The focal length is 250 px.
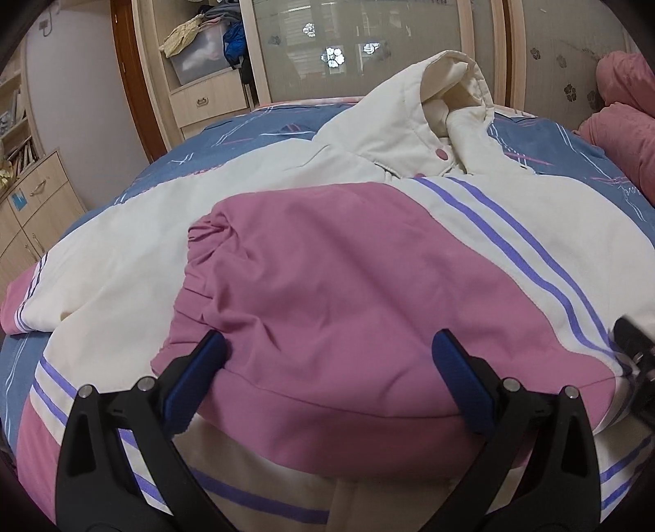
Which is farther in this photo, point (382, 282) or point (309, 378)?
point (382, 282)

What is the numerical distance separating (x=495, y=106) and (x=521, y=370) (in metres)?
0.940

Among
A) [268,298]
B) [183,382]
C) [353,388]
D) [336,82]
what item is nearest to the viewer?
[183,382]

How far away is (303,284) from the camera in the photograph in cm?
11.5

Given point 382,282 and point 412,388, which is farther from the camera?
point 382,282

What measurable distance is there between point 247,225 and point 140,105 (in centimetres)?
223.4

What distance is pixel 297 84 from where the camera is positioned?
78.9cm

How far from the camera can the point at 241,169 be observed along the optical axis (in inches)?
9.38

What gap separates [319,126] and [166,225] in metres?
0.318

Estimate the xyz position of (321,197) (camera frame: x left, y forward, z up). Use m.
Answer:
(0.004, 0.140, 0.036)

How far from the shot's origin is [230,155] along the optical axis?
0.317m

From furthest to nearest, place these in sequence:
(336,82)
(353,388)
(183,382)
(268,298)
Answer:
1. (336,82)
2. (268,298)
3. (353,388)
4. (183,382)

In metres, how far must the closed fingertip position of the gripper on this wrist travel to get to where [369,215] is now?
0.064

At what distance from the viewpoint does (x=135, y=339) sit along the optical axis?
0.368ft

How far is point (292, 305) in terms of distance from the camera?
0.112 m

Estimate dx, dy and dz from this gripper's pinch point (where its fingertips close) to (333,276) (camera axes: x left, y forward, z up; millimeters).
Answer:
(-3, -12, 28)

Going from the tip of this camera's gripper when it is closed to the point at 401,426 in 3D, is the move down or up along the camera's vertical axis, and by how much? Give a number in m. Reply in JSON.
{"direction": "down", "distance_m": 0.030}

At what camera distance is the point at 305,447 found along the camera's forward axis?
7.6cm

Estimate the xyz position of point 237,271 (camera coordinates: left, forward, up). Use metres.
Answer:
(0.045, 0.119, -0.005)

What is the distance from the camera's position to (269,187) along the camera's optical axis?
0.202 metres

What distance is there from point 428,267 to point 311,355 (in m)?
0.070

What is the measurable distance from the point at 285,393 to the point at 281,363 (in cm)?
1.3

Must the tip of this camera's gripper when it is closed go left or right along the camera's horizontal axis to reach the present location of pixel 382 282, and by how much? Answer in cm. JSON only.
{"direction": "right", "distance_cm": 2.6}

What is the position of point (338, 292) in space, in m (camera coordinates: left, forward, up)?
(-0.005, 0.115, -0.014)

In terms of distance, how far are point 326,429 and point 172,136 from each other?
1.418m

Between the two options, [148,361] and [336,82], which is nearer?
[148,361]

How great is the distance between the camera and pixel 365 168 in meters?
0.222
